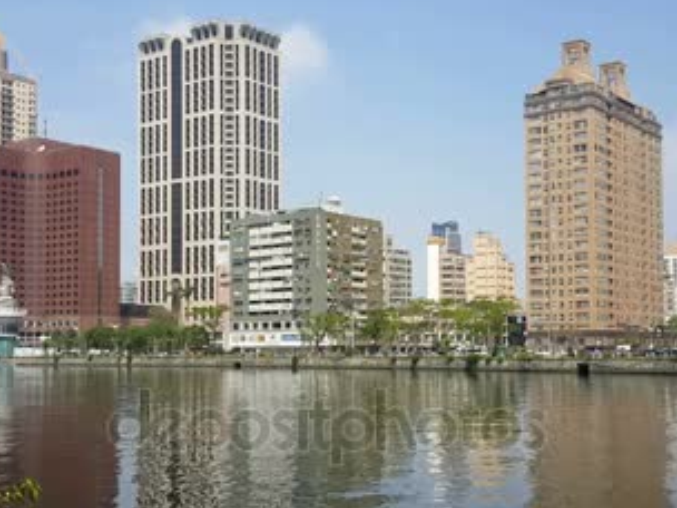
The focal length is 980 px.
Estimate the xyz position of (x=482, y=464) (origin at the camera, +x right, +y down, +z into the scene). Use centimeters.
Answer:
(734, 1078, 5006)

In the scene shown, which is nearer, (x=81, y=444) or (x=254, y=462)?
(x=254, y=462)

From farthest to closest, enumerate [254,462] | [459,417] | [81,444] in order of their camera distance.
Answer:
[459,417] > [81,444] > [254,462]

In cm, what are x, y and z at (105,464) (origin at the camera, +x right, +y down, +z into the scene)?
(-1205, 1092, 5049)

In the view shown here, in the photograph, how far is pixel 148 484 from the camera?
43.5 m

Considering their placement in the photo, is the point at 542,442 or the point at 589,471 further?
the point at 542,442

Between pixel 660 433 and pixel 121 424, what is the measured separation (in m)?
39.0

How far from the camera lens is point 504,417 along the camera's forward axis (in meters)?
78.6

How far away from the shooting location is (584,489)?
41.8m

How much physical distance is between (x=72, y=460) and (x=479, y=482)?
73.7 ft

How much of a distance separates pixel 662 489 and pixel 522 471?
7.36 meters

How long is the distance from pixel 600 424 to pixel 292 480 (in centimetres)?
3432

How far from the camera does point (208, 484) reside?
142ft

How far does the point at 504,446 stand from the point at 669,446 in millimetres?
9571

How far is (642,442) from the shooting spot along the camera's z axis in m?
59.8

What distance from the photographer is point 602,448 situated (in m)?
56.3

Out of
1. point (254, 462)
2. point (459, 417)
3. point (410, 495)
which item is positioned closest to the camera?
point (410, 495)

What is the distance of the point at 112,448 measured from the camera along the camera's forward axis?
57.5m

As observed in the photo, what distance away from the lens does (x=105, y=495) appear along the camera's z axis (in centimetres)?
4035

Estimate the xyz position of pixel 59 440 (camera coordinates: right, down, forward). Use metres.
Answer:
(-18.24, 12.16, 63.66)

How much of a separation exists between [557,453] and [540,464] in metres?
4.91

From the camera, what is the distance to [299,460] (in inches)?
2041

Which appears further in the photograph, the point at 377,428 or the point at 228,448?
the point at 377,428
